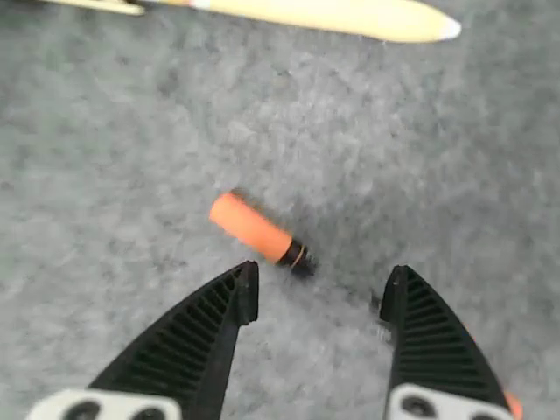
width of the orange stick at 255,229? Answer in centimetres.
Approx. 1.0 cm.
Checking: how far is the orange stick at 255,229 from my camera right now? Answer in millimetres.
Approx. 125 mm.
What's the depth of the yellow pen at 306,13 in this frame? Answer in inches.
Approx. 4.3 in.
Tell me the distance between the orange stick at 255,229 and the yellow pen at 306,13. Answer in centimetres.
Approx. 6.4 cm.
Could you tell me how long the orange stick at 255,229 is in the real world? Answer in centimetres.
Approx. 4.2 cm.
